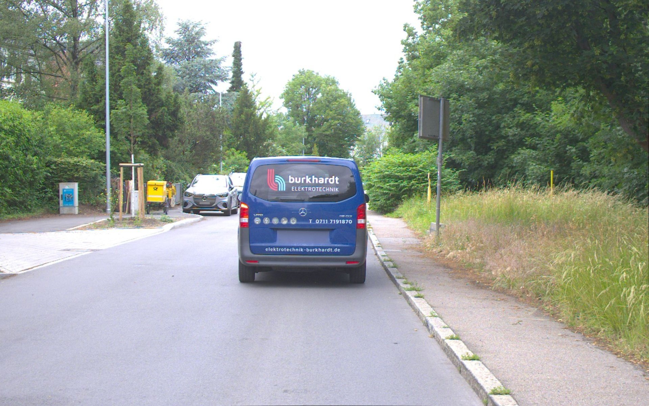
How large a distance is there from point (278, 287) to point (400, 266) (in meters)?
3.17

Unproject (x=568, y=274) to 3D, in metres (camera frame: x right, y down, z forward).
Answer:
(2.45, 0.74, 11.53)

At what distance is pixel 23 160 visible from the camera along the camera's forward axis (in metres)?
37.0

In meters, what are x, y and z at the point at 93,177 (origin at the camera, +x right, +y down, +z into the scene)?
(-8.55, -0.80, 43.30)

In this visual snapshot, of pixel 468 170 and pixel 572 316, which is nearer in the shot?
pixel 572 316

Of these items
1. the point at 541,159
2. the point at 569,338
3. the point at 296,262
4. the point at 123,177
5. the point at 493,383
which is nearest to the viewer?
the point at 493,383

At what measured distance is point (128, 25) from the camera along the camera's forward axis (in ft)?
152

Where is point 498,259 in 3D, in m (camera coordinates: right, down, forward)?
(2.70, 0.93, 17.75)

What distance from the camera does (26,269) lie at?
61.6ft

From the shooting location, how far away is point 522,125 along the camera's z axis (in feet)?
159

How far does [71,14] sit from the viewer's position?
183 ft

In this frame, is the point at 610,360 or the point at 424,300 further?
the point at 424,300

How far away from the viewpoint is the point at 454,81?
51231 mm

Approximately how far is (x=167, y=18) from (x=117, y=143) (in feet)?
37.8

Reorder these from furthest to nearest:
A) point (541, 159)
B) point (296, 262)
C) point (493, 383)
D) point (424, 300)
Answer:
point (541, 159), point (296, 262), point (424, 300), point (493, 383)

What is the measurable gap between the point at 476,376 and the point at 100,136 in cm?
3671

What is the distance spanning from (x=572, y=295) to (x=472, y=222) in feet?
42.0

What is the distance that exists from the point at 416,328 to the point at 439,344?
1.17 metres

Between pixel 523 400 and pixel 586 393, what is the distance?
66cm

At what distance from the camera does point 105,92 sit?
1806 inches

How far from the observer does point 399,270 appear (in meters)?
18.7

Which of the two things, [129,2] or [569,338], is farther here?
[129,2]

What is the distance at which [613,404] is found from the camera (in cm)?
761
